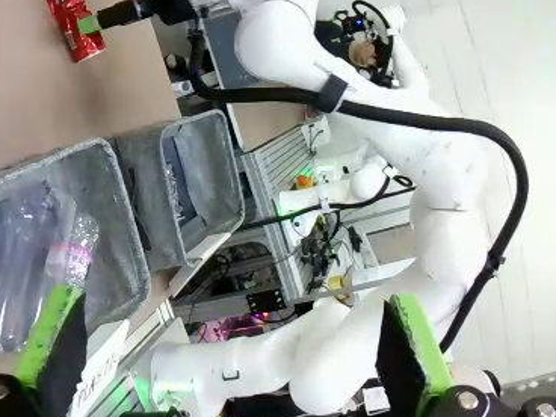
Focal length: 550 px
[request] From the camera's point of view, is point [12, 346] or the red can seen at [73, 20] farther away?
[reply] The red can seen at [73, 20].
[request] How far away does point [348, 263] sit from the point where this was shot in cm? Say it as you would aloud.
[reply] Two hundred sixty-one centimetres.
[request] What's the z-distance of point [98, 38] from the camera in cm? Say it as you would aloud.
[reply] Seventy-eight centimetres.
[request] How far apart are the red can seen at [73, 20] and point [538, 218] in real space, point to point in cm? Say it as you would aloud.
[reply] Three hundred sixty-five centimetres.
